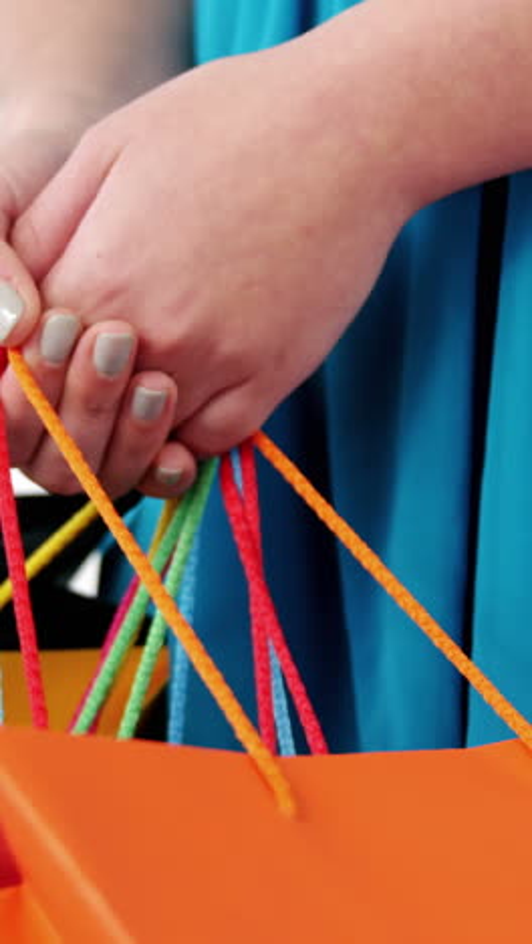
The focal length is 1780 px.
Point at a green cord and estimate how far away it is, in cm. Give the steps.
Pixel: (172, 590)
Endpoints: (123, 737), (212, 460)
Apparent size = √((212 - 123)² + (737 - 460)²) = 291 px
Actual size ≈ 8.5 cm
Distance from the camera = focal length × actual size / apparent size = 1780 × 8.5 / 291 = 52.0 cm
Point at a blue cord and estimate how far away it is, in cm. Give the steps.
Pixel: (277, 668)
Endpoints: (236, 450), (289, 753)
Apparent size = √((289 - 236)² + (753 - 450)²) = 308 px
Actual size ≈ 9.0 cm
Distance from the camera = focal length × actual size / apparent size = 1780 × 9.0 / 308 = 52.0 cm
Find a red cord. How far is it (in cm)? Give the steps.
Pixel: (264, 598)
Endpoints: (224, 460), (317, 751)
Apparent size = √((317 - 224)² + (751 - 460)²) = 305 px
Actual size ≈ 8.7 cm
Distance from the camera = focal length × actual size / apparent size = 1780 × 8.7 / 305 = 50.8 cm
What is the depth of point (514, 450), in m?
0.49
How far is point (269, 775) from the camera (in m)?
0.40
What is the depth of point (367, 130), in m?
0.48
